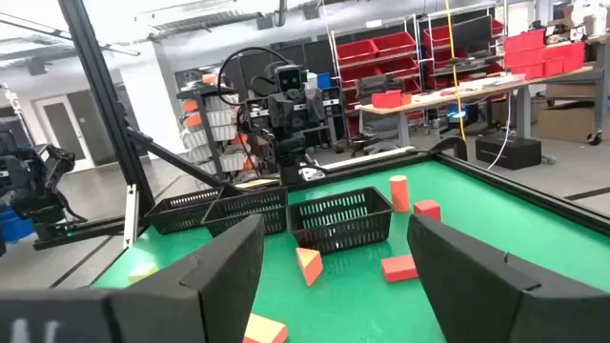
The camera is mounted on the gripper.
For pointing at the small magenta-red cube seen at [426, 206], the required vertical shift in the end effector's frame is down.
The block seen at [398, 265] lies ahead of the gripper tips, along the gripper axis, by 0.207 metres.
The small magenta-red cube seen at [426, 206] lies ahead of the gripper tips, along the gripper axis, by 0.323 metres.
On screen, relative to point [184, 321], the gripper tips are higher.
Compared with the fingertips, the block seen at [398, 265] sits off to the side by 0.098 metres to the right.
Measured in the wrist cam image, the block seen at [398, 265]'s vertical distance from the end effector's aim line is 0.174 metres down.
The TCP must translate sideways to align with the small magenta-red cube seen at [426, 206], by 0.170 metres to the right.
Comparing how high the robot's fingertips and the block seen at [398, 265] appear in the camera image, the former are higher.
